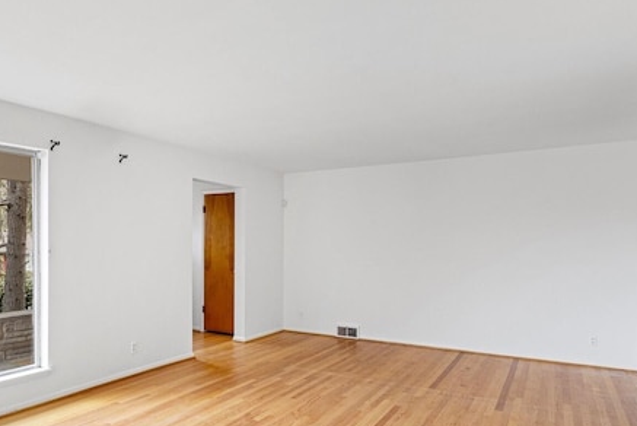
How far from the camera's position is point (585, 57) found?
9.63ft

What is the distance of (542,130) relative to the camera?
4.79 metres

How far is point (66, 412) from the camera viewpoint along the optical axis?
3384mm

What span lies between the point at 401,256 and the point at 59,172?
4361 millimetres

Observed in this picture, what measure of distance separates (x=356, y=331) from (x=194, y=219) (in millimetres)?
3047

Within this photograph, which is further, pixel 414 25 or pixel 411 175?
pixel 411 175

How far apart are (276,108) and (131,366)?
292cm

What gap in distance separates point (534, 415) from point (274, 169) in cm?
458

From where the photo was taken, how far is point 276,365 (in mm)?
4977

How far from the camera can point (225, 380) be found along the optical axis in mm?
4367

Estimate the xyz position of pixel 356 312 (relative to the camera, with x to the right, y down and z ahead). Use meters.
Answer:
(0.53, 1.45, 6.60)

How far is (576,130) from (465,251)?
1897mm

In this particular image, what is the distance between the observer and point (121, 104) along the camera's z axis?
3.57 meters

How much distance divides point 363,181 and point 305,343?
2.44 meters

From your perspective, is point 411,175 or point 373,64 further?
point 411,175

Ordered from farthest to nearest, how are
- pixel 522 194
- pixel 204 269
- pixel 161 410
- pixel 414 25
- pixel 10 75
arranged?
pixel 204 269, pixel 522 194, pixel 161 410, pixel 10 75, pixel 414 25

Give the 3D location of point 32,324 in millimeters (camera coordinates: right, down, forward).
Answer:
(-2480, 967, 3681)

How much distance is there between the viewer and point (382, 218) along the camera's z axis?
6.53 m

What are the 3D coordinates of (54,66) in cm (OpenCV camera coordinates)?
(-167, -92, 276)

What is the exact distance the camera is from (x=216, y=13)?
2211 mm

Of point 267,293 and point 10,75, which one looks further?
point 267,293

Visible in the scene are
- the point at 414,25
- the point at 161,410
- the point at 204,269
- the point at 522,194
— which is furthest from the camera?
the point at 204,269

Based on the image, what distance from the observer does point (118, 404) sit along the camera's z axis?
3576mm
